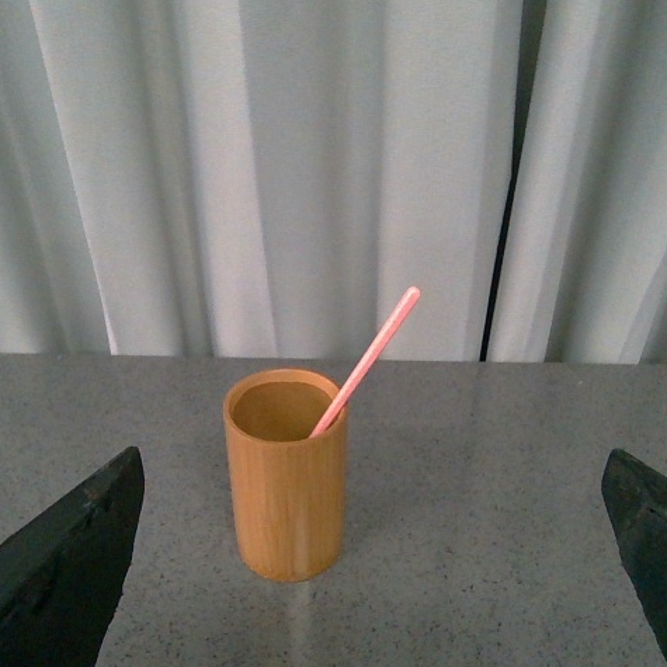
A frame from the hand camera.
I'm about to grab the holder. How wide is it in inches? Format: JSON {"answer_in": 2.9}
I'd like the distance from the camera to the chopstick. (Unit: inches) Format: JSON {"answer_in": 13.2}
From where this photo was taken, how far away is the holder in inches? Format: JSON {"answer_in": 13.2}
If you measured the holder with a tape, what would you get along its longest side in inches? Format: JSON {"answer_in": 5.8}
